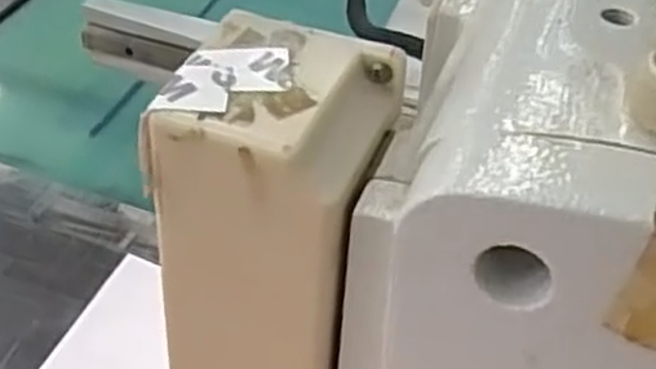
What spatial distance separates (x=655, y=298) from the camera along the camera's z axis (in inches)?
6.43

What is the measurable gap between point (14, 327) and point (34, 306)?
0.54 inches

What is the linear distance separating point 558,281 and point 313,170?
50 mm

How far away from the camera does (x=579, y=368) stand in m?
0.179

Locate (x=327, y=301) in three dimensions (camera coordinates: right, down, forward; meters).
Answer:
(0.000, 0.026, 0.208)

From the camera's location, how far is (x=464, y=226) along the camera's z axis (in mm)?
172

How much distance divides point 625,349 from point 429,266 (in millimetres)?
37

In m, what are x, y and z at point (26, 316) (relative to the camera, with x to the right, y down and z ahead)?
(-0.153, 0.067, 0.460)

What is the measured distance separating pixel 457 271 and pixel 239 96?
0.056 meters

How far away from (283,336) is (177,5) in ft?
1.713

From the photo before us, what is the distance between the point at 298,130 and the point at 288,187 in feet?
0.038

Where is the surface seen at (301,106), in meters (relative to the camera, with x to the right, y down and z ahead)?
(-0.006, -0.016, 0.190)

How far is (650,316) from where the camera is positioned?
0.545 ft

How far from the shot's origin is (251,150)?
7.17 inches

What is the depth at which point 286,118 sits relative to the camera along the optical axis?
7.36 inches

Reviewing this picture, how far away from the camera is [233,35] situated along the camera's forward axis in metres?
0.207

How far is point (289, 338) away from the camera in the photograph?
0.702ft

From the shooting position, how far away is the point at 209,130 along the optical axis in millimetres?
184
